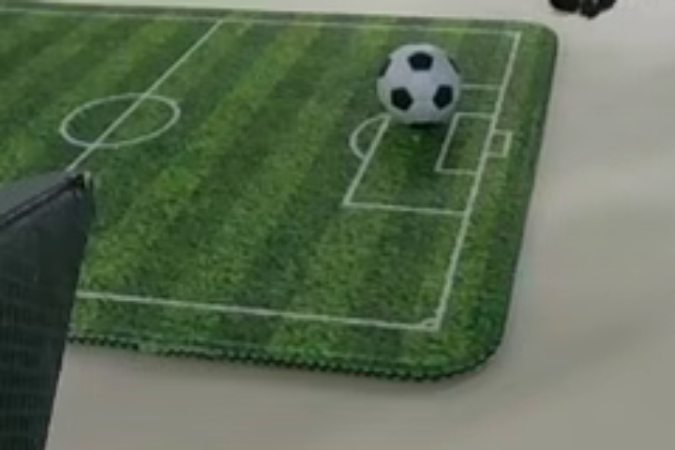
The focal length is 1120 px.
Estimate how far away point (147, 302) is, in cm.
23.1
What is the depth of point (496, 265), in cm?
24.0
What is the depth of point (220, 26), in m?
0.389
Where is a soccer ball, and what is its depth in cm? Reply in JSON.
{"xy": [423, 82], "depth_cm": 30.1}
